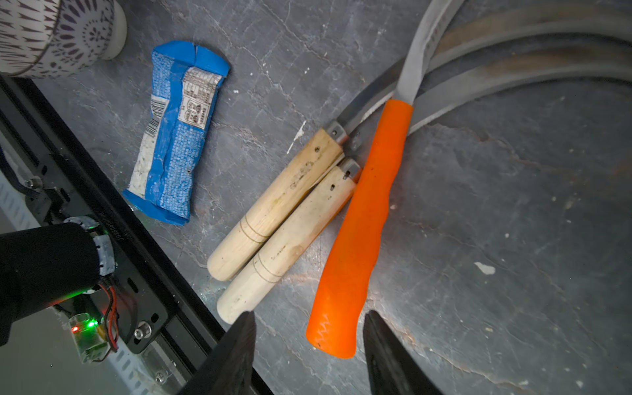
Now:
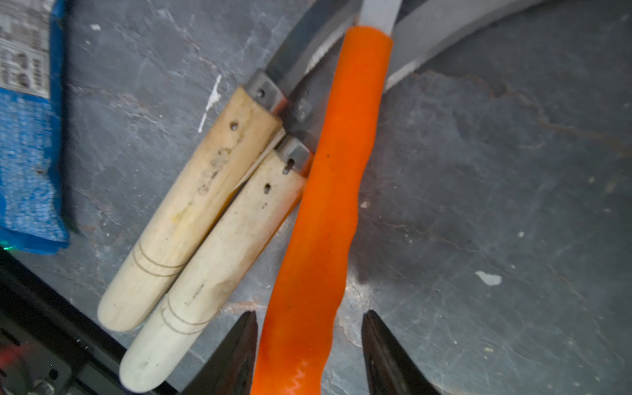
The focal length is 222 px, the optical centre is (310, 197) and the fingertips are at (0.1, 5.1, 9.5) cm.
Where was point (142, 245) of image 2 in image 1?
[247, 218]
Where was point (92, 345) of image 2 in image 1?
[182, 300]
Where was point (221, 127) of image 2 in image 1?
[309, 150]
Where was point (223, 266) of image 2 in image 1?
[299, 235]
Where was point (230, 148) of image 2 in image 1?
[313, 162]
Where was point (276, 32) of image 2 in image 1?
[342, 98]
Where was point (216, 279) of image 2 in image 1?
[294, 243]
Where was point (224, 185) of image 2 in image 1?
[305, 184]
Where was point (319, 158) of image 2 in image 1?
[366, 171]
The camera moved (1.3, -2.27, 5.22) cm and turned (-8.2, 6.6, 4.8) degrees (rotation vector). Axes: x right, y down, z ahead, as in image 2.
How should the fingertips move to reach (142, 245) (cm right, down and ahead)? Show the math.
In image 1: (247, 218)
Lens distortion: small
With the camera's turn undone = (247, 218) rotated by (8.2, -6.6, -4.8) degrees = (219, 193)
Disparity in x = 219 - 142 = 77 px
Pixels from centre = 219 - 310 = -91 px
Depth = (focal length × move right - pixels from centre × move ahead) / disparity = (222 × 1.3 - (-91) × 5.22) / 77 = (288.6 - (-475.02)) / 77 = 763.62 / 77 = 9.9 cm
Right of the camera = (x - centre x) × depth / focal length = (142 - 310) × 9.9 / 222 = -7.5 cm
Down from the camera = (y - centre y) × depth / focal length = (245 - 197) × 9.9 / 222 = 2.1 cm
From the fingertips = (right, down, depth) - fingertips = (-7.5, 2.1, 9.9) - (0.1, 5.1, 9.5) = (-7.6, -3.0, 0.4) cm
Would closing now pinch that exact spot? no
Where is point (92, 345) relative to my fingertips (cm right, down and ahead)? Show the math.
In image 1: (182, 300)
Lens distortion: small
With the camera's turn undone = (182, 300) rotated by (8.2, -6.6, -4.8) degrees = (163, 281)
Disparity in x = 163 - 92 = 71 px
Pixels from centre = 163 - 310 = -147 px
Depth = (focal length × move right - pixels from centre × move ahead) / disparity = (222 × 1.3 - (-147) × 5.22) / 71 = (288.6 - (-767.34)) / 71 = 1055.94 / 71 = 14.9 cm
Right of the camera ≈ -14.7 cm
Down from the camera ≈ 9.3 cm
From the fingertips = (right, down, depth) - fingertips = (-14.7, 9.3, 14.9) - (0.1, 5.1, 9.5) = (-14.8, 4.2, 5.4) cm
Would closing now pinch that exact spot? no
